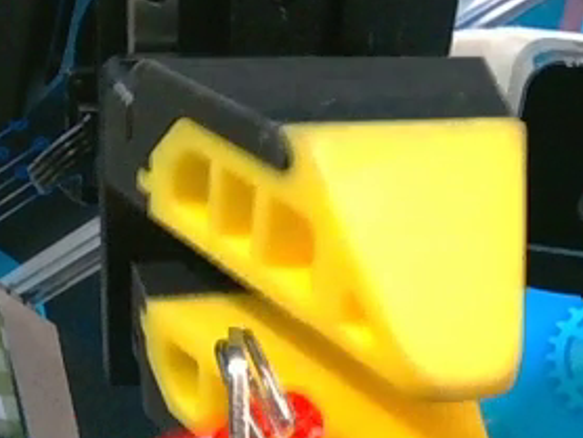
Prompt: Depth of point 116,300 from the viewer? Measure in centimetres. A rough figure will do. Write numbers in words.
Response: sixteen centimetres

Prompt: How far apart, point to point, are point 284,277 and point 279,61? Measure in centimetres. A rough figure will do. Write numbers in words.
Response: four centimetres

Prompt: Point 284,277 — depth? Measure in centimetres. A rough figure will do. Write numbers in words.
Response: eleven centimetres

Prompt: Would you say point 279,158 sits under 8 centimetres away from the camera?
Response: no

Prompt: Point 563,380 or point 173,82, farther from camera?
Response: point 563,380

